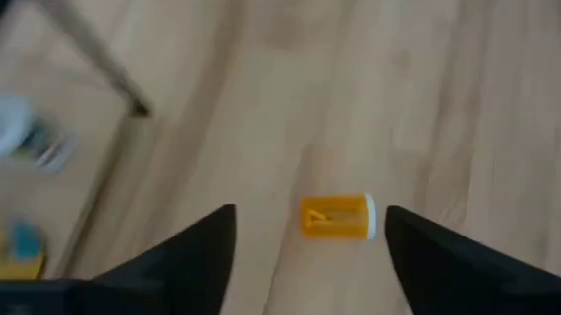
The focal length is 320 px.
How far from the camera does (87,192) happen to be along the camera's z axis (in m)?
0.30

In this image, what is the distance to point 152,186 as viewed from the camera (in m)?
0.34

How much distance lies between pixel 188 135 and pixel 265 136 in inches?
3.32

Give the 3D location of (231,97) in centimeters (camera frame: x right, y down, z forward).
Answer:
(-5.6, -6.8, 37.1)

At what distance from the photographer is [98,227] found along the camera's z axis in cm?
33.0

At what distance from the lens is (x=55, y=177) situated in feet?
0.97

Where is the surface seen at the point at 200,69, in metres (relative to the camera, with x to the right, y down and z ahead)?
(-0.093, -0.103, 0.379)

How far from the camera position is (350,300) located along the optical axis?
31.8 centimetres

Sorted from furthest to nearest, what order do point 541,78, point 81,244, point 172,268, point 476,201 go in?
1. point 541,78
2. point 476,201
3. point 81,244
4. point 172,268

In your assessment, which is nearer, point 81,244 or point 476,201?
point 81,244

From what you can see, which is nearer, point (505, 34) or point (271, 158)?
point (271, 158)

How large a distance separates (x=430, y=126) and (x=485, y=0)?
20.1cm

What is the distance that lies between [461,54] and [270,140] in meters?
0.26

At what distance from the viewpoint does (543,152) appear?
1.195 feet

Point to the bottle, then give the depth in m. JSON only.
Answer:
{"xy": [337, 217], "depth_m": 0.306}

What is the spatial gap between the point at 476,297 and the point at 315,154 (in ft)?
0.97

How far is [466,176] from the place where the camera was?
1.161 ft

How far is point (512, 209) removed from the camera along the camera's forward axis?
0.35m
